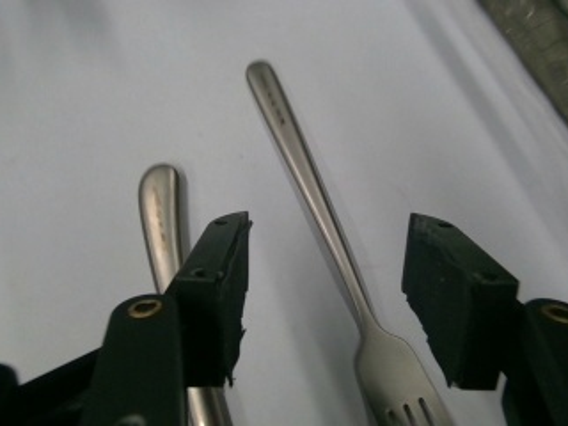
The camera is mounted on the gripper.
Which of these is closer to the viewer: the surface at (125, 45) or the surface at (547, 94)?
The surface at (547, 94).
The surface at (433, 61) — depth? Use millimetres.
179 mm.
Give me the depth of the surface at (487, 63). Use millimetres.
176 mm.
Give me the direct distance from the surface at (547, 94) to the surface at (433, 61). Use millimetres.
51 mm.
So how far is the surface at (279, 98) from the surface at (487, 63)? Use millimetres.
98 mm.
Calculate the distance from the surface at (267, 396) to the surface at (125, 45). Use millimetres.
179 mm.
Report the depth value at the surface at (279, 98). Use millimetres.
178 mm.
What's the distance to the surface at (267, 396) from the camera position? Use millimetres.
140 mm.
